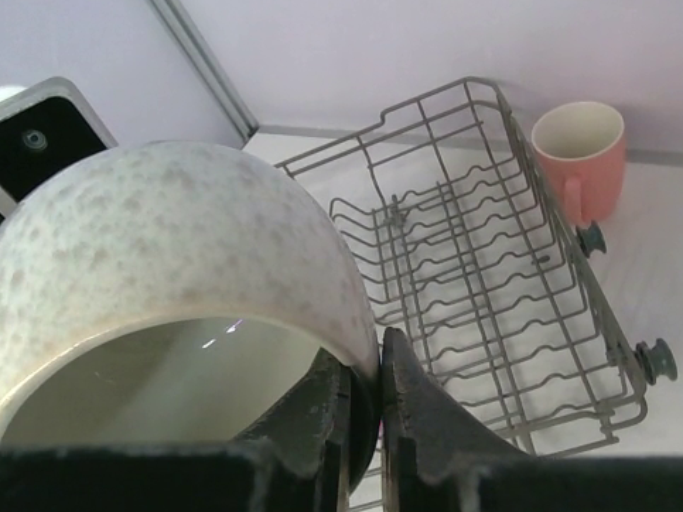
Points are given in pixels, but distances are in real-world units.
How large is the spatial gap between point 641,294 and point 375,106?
0.447 m

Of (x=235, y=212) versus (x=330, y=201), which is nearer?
(x=235, y=212)

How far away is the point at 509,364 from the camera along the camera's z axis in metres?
0.487

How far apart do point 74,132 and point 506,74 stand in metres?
0.519

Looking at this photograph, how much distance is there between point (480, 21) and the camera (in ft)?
1.918

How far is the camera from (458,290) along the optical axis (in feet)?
1.850

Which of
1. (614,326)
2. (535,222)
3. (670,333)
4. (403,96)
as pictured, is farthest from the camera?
(403,96)

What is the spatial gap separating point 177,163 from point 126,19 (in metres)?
0.815

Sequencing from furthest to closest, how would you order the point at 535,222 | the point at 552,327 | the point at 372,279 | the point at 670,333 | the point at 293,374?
the point at 372,279 > the point at 535,222 > the point at 552,327 > the point at 670,333 > the point at 293,374

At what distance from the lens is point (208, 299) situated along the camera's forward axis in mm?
99

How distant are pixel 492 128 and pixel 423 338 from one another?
0.956 feet

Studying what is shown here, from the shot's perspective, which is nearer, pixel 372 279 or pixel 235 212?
pixel 235 212

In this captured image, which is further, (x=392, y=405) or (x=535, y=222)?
(x=535, y=222)

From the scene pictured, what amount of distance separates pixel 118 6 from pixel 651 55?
0.693 m

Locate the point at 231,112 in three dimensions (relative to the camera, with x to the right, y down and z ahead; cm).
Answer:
(-18.8, -24.6, 96.8)

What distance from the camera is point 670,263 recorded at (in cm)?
48.9

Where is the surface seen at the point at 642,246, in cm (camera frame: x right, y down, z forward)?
(29.0, -0.9, 51.3)

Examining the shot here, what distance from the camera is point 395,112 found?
2.481 ft

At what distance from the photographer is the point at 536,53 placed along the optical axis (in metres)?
0.577

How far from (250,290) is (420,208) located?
1.886ft

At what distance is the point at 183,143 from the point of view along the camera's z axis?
0.123 meters

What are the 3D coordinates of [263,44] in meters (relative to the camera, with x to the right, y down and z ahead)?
(-0.110, -0.302, 0.805)

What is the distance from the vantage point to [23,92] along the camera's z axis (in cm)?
21.5
